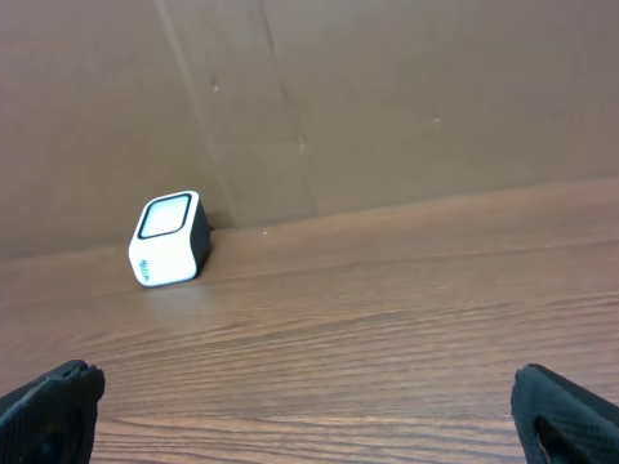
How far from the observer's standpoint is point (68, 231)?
81.4 cm

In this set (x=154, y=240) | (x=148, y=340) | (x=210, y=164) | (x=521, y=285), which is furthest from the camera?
(x=210, y=164)

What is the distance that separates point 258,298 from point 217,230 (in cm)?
27.0

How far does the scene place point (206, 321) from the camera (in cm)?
47.0

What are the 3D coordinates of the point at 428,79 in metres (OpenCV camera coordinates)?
(0.154, -0.197, 0.535)

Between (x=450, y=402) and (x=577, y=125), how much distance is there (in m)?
0.419

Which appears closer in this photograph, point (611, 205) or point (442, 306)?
point (442, 306)

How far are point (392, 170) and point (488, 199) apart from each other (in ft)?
0.447

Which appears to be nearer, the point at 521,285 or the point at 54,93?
the point at 521,285

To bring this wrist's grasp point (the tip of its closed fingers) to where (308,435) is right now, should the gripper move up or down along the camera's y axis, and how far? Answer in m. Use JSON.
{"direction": "down", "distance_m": 0.113}

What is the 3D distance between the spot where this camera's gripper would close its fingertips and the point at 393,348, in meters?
0.281

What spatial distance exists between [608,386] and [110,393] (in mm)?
413

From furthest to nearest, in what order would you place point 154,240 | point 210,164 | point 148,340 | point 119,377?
point 210,164 → point 154,240 → point 148,340 → point 119,377

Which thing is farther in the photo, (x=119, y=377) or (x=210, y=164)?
(x=210, y=164)

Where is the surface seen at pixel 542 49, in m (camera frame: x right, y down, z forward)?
(0.279, -0.218, 0.492)

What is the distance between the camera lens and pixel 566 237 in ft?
1.437

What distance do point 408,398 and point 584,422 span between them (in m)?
0.257

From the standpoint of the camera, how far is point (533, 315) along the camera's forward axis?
351 mm

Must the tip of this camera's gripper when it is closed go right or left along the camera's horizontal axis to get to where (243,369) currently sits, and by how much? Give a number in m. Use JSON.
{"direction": "left", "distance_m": 0.062}

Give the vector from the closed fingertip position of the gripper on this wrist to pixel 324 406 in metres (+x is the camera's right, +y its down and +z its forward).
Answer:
(0.010, 0.100, 0.227)

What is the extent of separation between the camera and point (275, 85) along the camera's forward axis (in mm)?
584

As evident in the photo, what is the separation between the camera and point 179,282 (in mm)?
572

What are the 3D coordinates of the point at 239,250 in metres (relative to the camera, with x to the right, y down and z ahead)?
(-0.103, 0.027, 0.619)

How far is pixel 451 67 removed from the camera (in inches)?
20.57

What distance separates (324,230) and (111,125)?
0.386m

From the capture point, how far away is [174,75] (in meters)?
0.609

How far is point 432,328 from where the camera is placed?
370 millimetres
